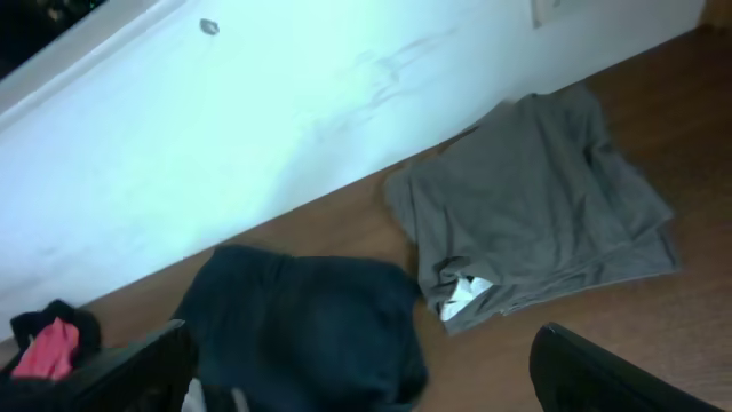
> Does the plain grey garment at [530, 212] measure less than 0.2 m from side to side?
nope
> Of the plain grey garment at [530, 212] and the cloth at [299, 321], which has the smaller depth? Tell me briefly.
Looks like the plain grey garment.
